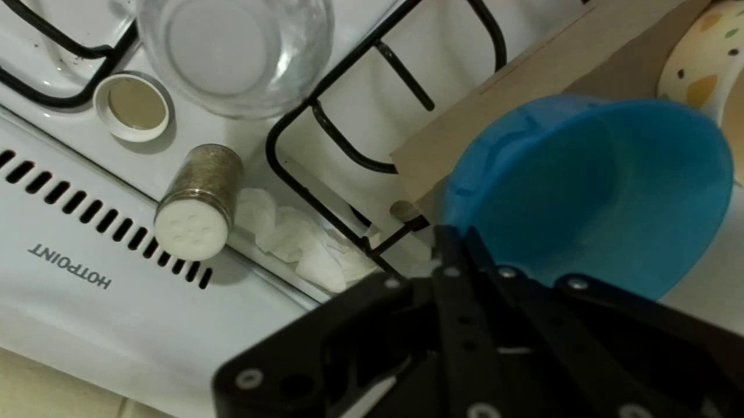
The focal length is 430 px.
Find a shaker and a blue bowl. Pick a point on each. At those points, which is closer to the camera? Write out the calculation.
Shaker: at (195, 213), depth ≈ 23.6 cm
Blue bowl: at (590, 184), depth ≈ 20.7 cm
Compare the depths: 20.7 < 23.6
Answer: blue bowl
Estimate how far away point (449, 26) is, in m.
0.287
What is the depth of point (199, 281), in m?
0.312
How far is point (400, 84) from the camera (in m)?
0.299
